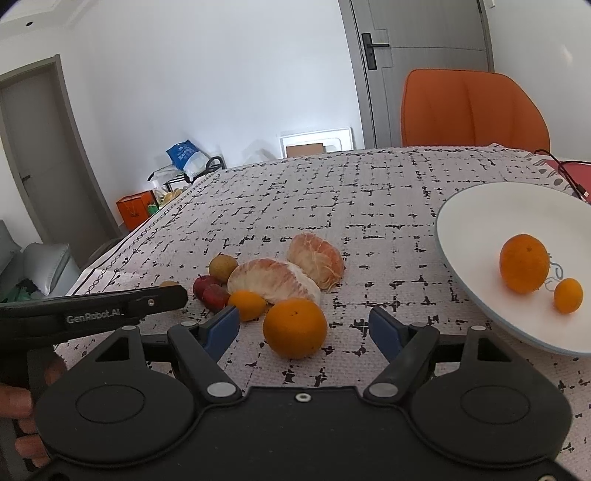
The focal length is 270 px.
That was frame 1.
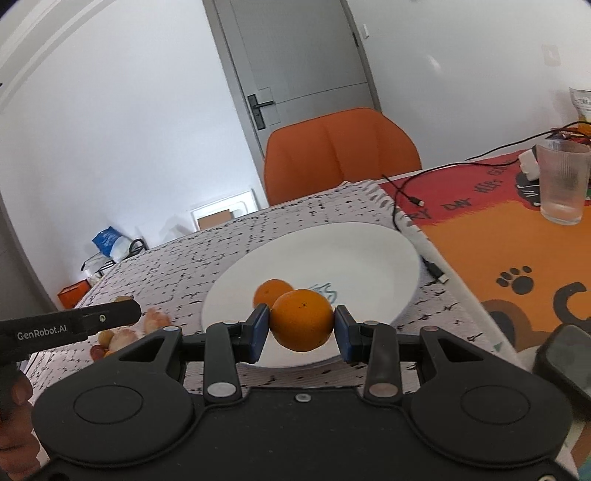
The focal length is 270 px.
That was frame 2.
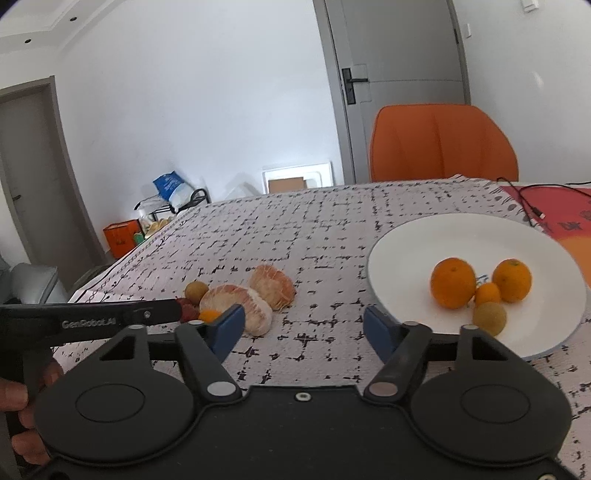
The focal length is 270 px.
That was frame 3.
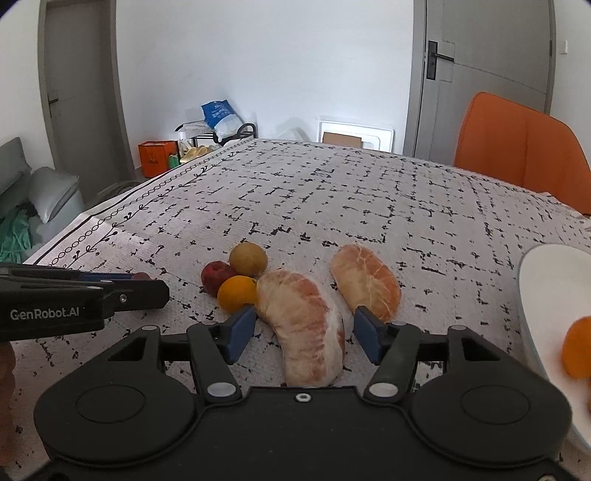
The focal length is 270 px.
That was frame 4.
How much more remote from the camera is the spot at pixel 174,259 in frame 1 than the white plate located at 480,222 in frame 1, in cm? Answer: The spot at pixel 174,259 in frame 1 is farther from the camera than the white plate located at 480,222 in frame 1 by 8.5 centimeters.
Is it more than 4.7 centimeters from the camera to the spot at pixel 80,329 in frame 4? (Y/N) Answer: Y
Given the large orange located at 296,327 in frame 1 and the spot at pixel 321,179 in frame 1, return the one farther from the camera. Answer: Between the large orange located at 296,327 in frame 1 and the spot at pixel 321,179 in frame 1, the object deeper in the scene is the spot at pixel 321,179 in frame 1.
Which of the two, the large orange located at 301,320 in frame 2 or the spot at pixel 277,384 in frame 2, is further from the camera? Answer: Measured from the camera, the farther of the large orange located at 301,320 in frame 2 and the spot at pixel 277,384 in frame 2 is the spot at pixel 277,384 in frame 2.
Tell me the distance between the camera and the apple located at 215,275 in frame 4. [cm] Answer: The scene depth at the apple located at 215,275 in frame 4 is 17.7 centimeters.
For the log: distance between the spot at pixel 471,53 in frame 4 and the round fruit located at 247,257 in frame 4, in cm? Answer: The Euclidean distance from the spot at pixel 471,53 in frame 4 to the round fruit located at 247,257 in frame 4 measures 165.4 centimeters.
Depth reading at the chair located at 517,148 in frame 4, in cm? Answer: Measured from the camera, the chair located at 517,148 in frame 4 is 52.8 centimeters away.
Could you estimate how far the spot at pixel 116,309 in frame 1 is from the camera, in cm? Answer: The spot at pixel 116,309 in frame 1 has a depth from the camera of 12.3 centimeters.
